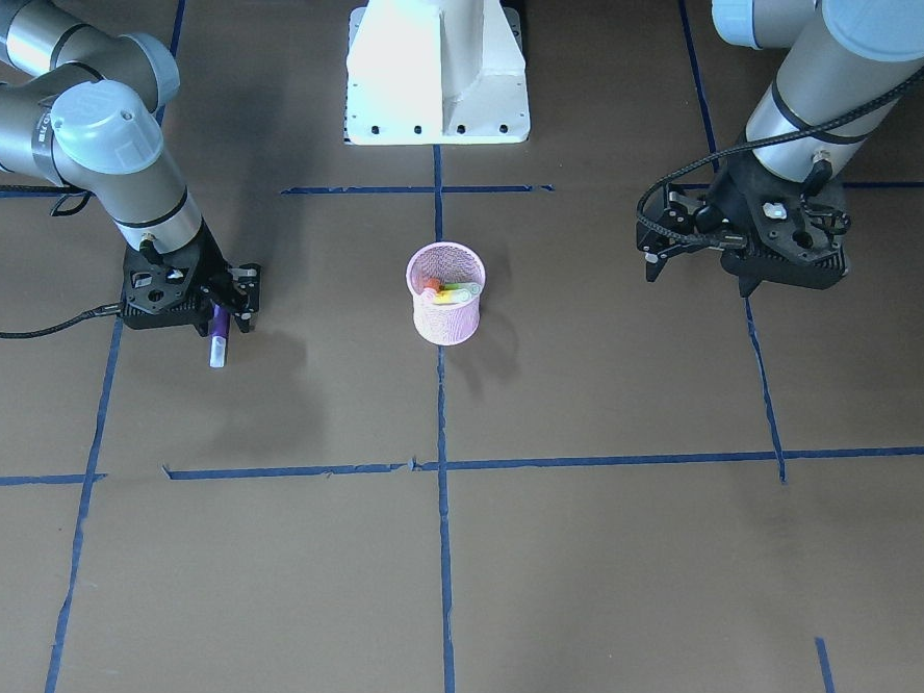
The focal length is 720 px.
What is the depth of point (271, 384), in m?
0.869
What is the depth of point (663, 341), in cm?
91.6
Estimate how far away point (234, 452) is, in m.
0.827
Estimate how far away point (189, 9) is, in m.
1.115
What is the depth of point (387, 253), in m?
0.951
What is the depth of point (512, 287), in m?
0.934
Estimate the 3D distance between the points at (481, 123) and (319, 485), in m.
0.558
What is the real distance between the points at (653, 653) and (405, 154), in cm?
72.4
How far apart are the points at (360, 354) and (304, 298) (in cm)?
11.2
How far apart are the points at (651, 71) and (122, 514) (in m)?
0.961
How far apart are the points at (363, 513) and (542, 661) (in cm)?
25.1
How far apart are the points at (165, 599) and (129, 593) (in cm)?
4.0
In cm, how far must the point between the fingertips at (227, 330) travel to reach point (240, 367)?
5.1
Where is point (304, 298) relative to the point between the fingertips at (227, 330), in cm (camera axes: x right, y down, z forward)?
8.6, -4.4, 3.5
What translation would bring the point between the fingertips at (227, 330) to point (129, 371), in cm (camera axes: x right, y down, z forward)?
-11.0, 5.1, -2.1
